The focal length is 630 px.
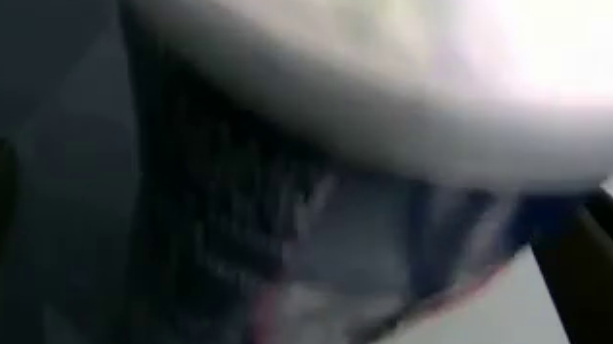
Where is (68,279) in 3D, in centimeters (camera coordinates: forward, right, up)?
(23.9, -9.4, -4.2)

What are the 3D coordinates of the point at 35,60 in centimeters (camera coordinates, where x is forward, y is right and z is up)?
(28.6, -12.7, 5.2)

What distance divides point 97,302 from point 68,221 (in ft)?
0.12

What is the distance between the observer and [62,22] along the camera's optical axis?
0.30 metres

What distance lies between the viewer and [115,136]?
0.27m

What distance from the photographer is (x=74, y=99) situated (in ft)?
0.92

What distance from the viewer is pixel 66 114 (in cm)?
27.5

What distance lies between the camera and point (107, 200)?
0.26m

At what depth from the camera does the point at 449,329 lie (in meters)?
1.24

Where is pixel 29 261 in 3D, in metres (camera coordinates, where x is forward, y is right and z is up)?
(0.239, -0.110, -0.036)

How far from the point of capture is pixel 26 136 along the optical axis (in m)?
0.27

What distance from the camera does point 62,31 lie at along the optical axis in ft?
0.97

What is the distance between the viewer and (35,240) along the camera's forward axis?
0.798 ft
